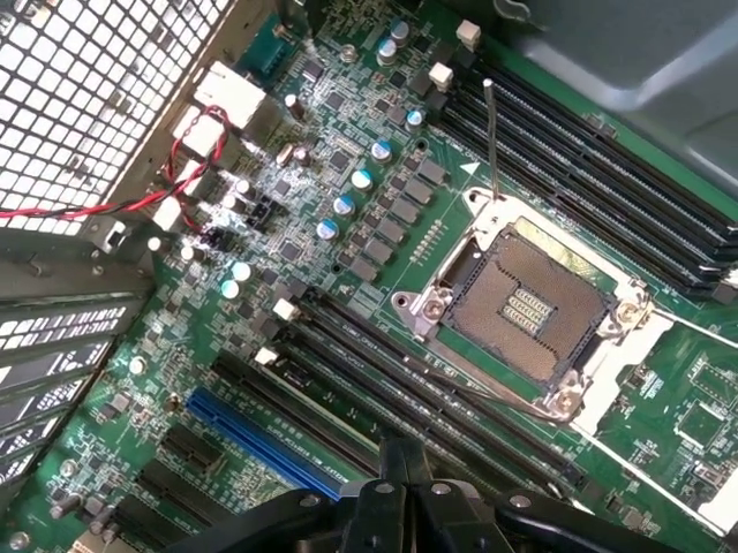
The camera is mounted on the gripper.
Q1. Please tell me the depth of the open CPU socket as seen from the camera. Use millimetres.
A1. 203 mm

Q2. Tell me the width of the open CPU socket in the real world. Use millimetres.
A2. 89 mm

